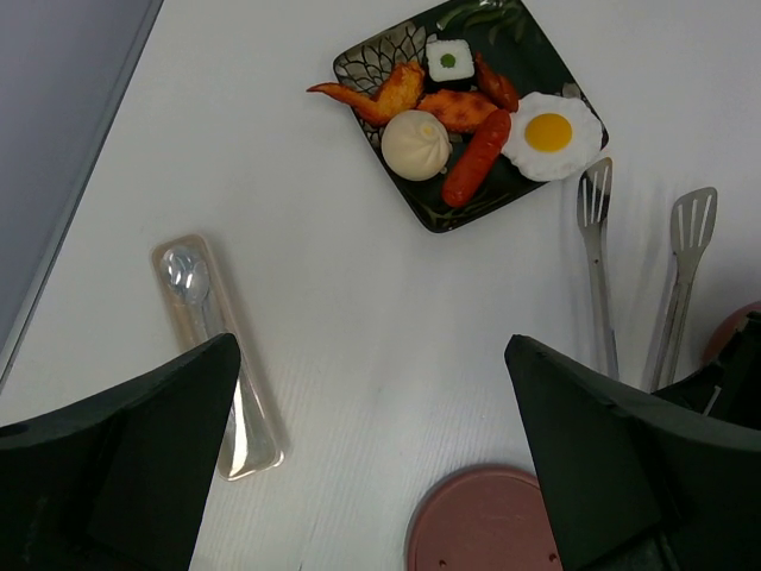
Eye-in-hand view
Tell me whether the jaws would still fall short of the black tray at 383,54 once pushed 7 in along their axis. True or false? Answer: true
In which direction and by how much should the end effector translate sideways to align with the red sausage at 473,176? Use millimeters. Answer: Approximately 77 mm right.
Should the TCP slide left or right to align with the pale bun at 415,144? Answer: My answer: right.
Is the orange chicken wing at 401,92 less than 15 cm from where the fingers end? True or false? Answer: false
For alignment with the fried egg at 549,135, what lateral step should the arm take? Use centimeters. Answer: Looks like 14.7 cm right.
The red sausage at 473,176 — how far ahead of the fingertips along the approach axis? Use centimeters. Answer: 24.3 cm ahead.
